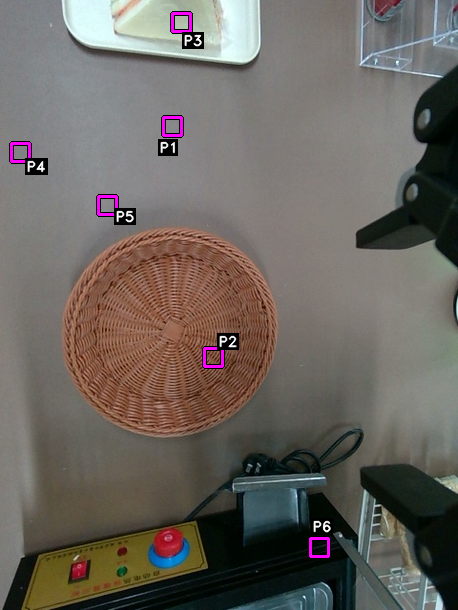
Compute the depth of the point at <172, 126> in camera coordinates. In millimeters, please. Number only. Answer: 526
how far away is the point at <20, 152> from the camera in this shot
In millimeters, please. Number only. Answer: 478
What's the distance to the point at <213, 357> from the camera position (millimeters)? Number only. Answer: 570
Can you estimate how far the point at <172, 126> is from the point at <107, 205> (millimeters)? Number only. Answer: 147
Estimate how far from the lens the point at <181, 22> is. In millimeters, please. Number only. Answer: 510
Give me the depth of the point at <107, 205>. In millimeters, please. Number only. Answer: 514
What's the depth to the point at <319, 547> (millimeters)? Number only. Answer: 528
